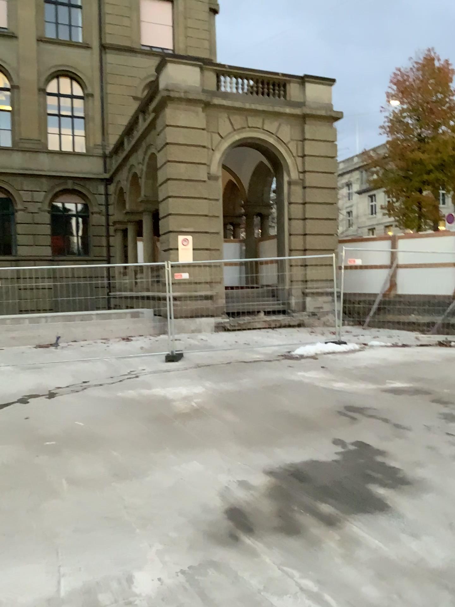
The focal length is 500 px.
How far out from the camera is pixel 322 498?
136 inches

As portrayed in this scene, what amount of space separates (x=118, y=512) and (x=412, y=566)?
185 centimetres

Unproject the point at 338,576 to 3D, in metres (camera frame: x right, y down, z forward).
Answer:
(0.57, 1.42, 2.56)

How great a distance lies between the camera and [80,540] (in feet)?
9.91

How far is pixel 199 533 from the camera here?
304cm

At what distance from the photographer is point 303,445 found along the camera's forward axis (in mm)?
4539

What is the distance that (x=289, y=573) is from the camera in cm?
260

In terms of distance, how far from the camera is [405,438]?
459cm

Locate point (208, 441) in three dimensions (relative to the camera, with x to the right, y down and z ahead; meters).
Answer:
(-0.17, 1.37, 4.77)

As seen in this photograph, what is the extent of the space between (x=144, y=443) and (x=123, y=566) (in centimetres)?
206

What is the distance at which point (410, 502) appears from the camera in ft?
10.9

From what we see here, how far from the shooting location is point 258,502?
11.2 ft

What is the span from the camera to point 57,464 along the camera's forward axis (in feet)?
14.1

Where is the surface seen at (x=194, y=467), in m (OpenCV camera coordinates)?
(-0.26, 1.40, 4.13)
